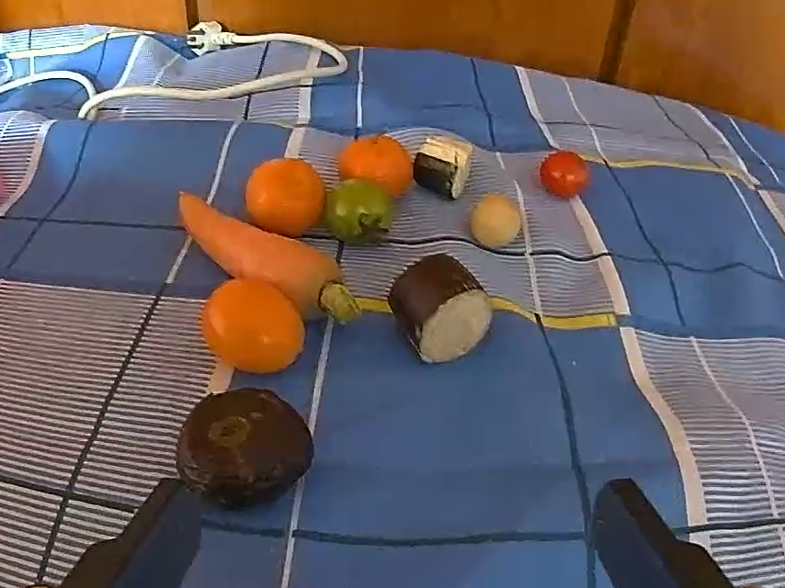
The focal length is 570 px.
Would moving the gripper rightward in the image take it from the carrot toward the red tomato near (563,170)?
yes
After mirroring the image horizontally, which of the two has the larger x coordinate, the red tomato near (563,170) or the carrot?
the carrot
